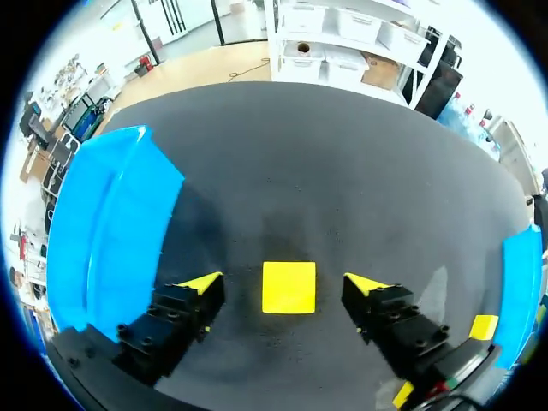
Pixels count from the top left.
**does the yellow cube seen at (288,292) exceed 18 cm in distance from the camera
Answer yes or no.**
No

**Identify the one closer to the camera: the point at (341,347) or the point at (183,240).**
Closer: the point at (341,347)

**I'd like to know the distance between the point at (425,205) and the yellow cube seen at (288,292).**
That's roughly 15.2 cm.

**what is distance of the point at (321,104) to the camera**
I'd estimate 18.1 cm.

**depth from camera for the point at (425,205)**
The depth is 13.6 cm.

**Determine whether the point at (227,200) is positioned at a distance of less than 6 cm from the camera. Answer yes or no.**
No

